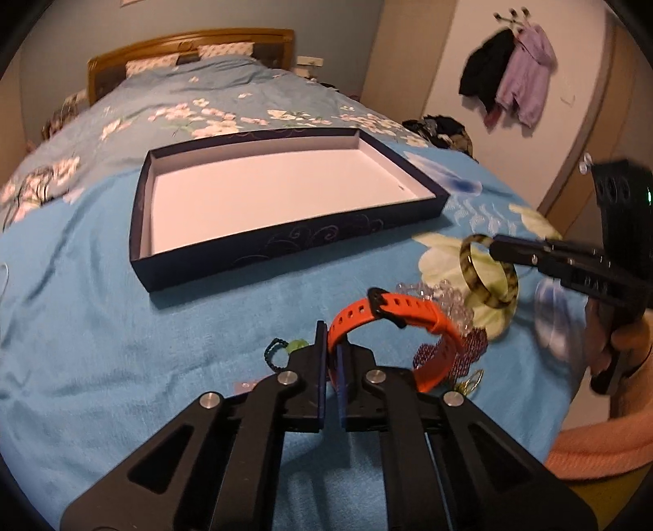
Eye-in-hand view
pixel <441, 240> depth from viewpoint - 23.9 centimeters.
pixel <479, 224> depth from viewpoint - 28.2 centimeters.
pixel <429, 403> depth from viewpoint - 6.9 centimeters.
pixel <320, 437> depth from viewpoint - 10.7 centimeters.
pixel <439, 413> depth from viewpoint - 6.4 centimeters.
